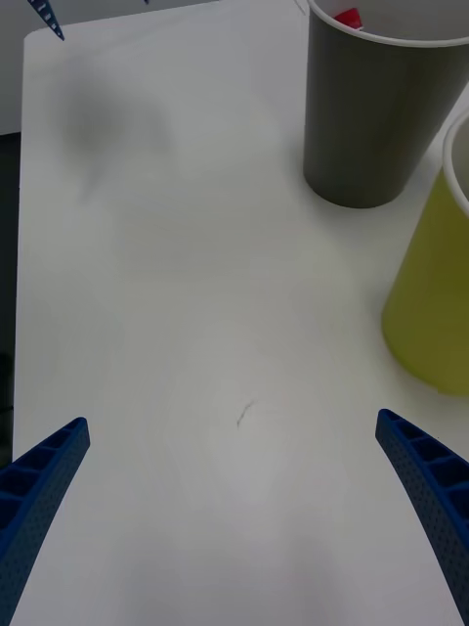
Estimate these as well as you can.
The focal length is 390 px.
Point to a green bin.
431,293
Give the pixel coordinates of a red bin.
Not in the image
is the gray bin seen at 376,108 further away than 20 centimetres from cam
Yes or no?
Yes
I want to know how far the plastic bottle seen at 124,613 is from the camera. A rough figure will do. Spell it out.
Plastic bottle not found
